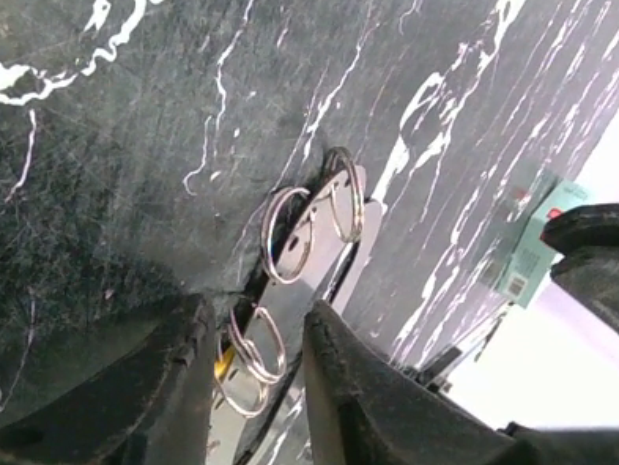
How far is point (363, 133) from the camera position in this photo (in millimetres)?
178

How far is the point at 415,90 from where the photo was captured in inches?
7.64

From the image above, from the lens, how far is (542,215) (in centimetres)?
55.6

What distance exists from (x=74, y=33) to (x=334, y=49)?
0.227ft

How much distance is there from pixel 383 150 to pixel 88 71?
12.1cm

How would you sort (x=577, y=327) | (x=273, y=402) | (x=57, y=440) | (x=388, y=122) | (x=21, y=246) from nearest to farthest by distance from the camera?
(x=57, y=440), (x=21, y=246), (x=388, y=122), (x=273, y=402), (x=577, y=327)

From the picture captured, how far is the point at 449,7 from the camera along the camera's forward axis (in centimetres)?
18.1

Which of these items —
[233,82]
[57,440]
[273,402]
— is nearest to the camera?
[57,440]

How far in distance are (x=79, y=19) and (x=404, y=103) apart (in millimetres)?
122

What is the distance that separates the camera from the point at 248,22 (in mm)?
113

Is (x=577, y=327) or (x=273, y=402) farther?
(x=577, y=327)

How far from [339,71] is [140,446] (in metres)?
0.103

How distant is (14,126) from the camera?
8.4 centimetres

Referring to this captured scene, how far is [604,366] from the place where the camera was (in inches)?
30.21

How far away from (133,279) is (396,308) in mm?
219

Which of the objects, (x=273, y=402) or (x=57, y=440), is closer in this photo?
(x=57, y=440)

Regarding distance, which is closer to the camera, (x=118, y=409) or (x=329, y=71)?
(x=118, y=409)

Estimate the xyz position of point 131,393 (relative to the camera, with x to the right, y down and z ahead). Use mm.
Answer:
(-23, 21, 87)

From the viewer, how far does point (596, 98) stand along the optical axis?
19.89 inches

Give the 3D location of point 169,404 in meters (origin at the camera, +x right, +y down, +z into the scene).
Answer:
(-0.018, 0.022, 0.085)

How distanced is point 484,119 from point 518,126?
0.226 feet

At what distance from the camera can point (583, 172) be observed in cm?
71.9

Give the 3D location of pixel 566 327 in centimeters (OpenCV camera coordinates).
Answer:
(28.5, 10.5, 77.9)
